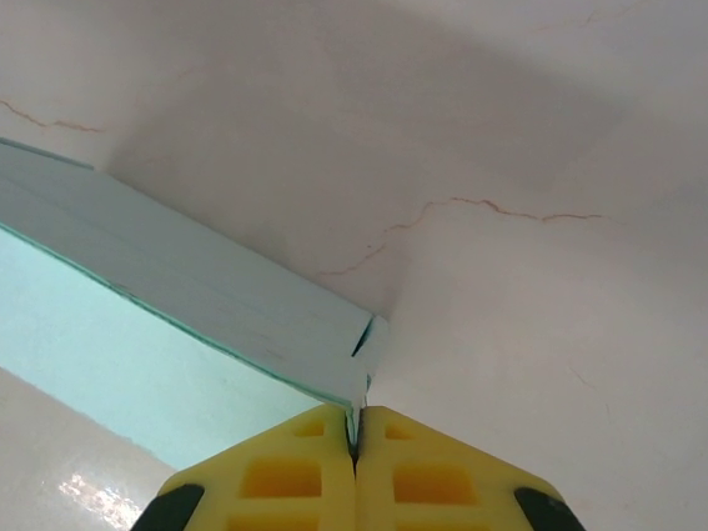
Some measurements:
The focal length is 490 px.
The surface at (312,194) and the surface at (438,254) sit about six centimetres from each other.
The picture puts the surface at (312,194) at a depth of twenty-two centimetres.
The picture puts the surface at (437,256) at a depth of twenty-one centimetres.
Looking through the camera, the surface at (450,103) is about twenty-two centimetres away.
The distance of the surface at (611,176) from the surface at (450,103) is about eight centimetres.
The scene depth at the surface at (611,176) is twenty-one centimetres.
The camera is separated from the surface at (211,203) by twenty-three centimetres.
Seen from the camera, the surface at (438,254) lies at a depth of twenty-one centimetres.
